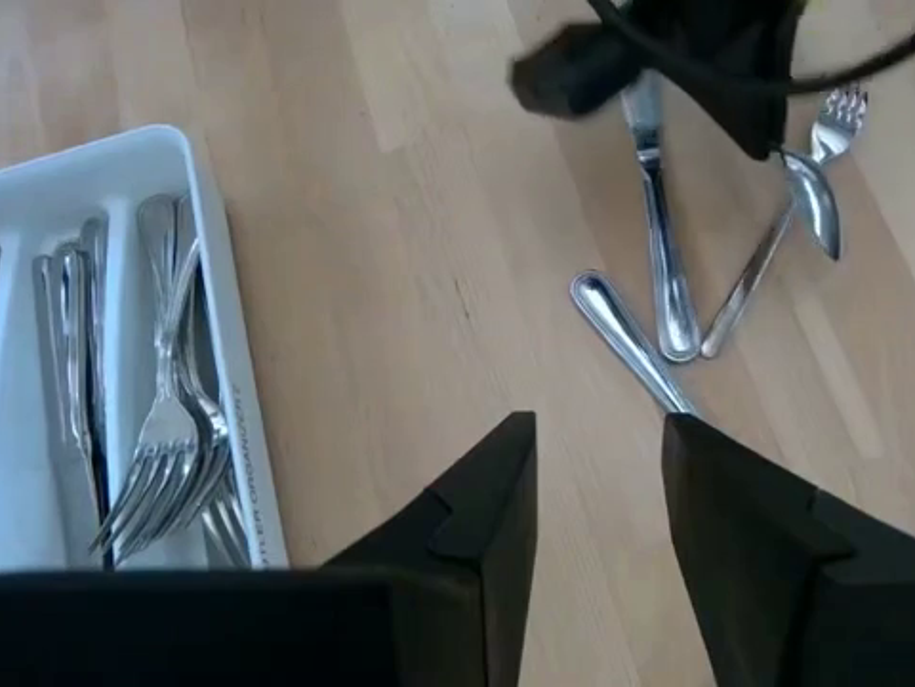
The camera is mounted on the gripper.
**If the image were mistakenly rotated 180 degrees, which side of centre would the silver fork seen at x=843, y=111 land on, left or right?**
Left

**If the gripper moved a little to the left in this view, would it get closer to the silver fork seen at x=843, y=111?**
No

**Which direction, left or right, do you sweep the slim utensil handle seen at x=732, y=308 to get it farther from the gripper, as the camera sees it?**
Right

**If this image loads line by line from the bottom up, which of the slim utensil handle seen at x=732, y=308 or the silver fork seen at x=843, y=111 appears on screen first?**
The slim utensil handle

